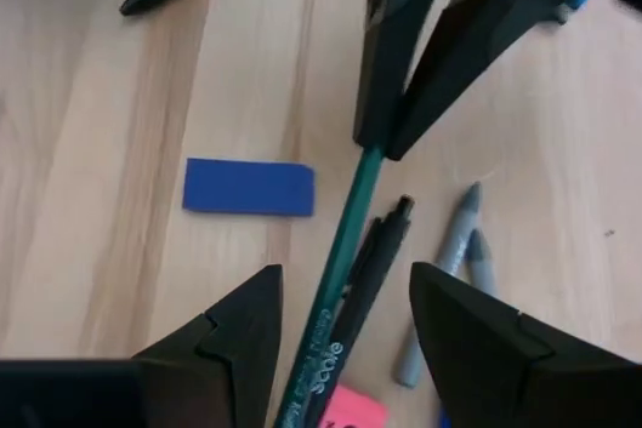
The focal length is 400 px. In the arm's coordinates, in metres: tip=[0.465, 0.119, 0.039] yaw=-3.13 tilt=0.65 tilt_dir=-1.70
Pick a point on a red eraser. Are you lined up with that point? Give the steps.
Red eraser: at (352, 410)
Going straight down, the gripper lands at: (323, 291)
Gap right in the picture: about 0.010 m
Gap up in the picture: about -0.041 m
Picture right, in the arm's axes = (cos(yaw), sin(yaw)) = (cos(-3.13), sin(-3.13)) = (-1.000, -0.012)
Picture up, in the arm's axes = (-sin(yaw), cos(yaw)) = (0.012, -1.000)
Move = gap right * picture right + gap up * picture up = 0.010 * (-1.000, -0.012) + (-0.041) * (0.012, -1.000) = (-0.010, 0.041) m
Goal = tip + move = (0.465, 0.119) + (-0.010, 0.041) = (0.455, 0.160) m
Length of the move = sqrt((-0.010)^2 + 0.041^2) = 0.042 m
Lined up (within 0.02 m)? 0.042 >= 0.02, so no
